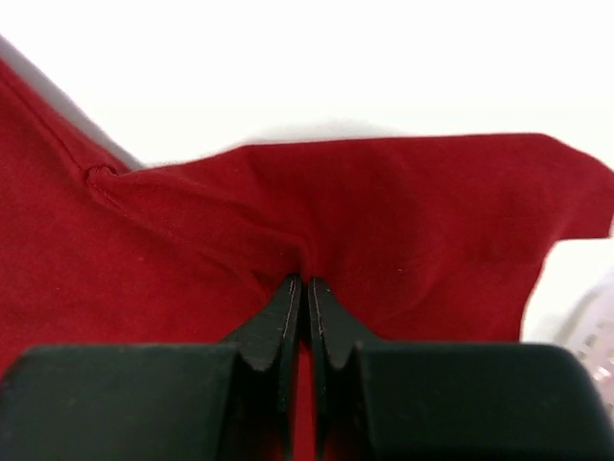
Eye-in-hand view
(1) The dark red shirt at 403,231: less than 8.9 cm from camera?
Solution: No.
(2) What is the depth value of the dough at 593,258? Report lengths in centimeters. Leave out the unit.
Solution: No dough in view.
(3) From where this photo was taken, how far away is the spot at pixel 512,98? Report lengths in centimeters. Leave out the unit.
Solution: 15.7
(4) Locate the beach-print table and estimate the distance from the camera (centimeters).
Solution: Not in this picture.
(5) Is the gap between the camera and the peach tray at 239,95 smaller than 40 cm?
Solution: Not in frame.
